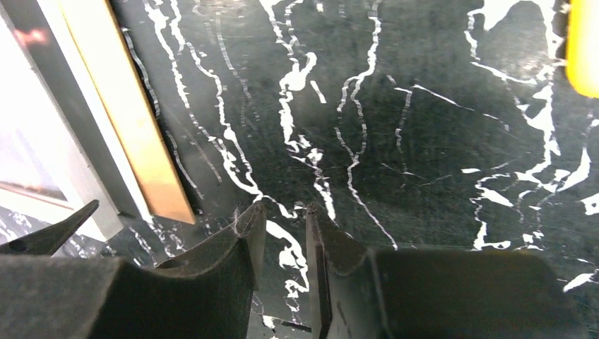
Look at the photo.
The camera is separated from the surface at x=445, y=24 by 4 in.
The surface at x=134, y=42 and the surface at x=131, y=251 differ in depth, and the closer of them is the surface at x=134, y=42.
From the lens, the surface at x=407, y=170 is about 6 in away.
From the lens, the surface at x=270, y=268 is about 9 in away.
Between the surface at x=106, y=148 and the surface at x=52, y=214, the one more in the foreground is the surface at x=106, y=148.
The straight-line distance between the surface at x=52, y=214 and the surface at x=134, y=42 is 10 in.
